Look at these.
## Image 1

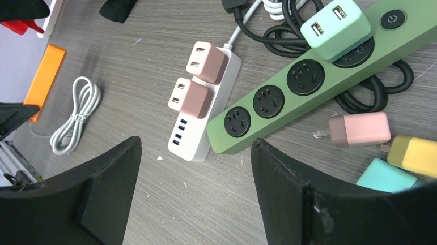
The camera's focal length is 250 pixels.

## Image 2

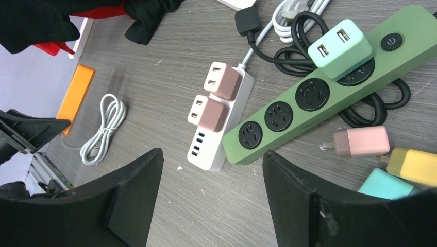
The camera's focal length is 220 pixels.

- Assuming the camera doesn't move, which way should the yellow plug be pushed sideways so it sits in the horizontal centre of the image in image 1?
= left
